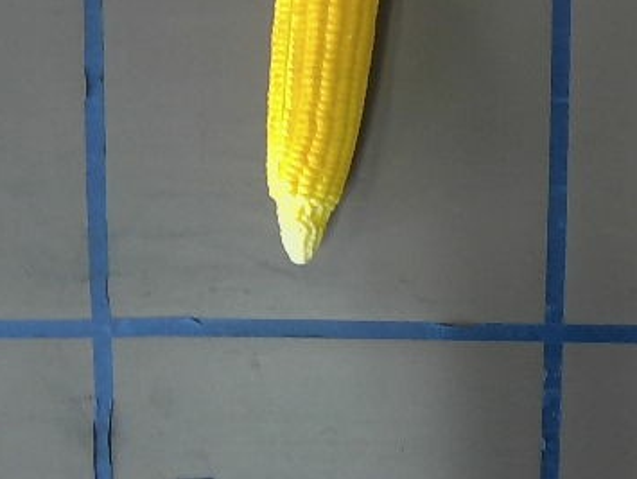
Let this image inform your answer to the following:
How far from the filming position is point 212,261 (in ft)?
1.485

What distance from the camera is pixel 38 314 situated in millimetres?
468

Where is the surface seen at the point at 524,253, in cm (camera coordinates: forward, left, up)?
(43.0, -10.9, -0.8)

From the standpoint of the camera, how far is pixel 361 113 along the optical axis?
410mm

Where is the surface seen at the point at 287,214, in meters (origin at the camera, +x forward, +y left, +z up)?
(0.411, 0.015, 0.012)

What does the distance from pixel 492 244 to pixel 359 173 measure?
8.0 cm

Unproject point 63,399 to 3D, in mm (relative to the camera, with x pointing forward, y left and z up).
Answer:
(473, 137, -86)

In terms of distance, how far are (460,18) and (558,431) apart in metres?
0.225

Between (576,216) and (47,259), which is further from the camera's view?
(47,259)

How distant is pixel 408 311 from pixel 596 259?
10.3 cm

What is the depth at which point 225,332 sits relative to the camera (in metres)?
0.457

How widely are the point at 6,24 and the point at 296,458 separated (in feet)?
0.909

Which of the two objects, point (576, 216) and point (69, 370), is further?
point (69, 370)

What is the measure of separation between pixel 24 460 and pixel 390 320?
21.6 centimetres

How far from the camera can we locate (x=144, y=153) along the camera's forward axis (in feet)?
1.471

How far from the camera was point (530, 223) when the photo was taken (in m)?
0.428

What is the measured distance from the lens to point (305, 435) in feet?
1.508

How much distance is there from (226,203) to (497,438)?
0.192 m

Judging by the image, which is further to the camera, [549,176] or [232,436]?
[232,436]

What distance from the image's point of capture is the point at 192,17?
435 millimetres

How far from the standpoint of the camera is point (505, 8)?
413 millimetres
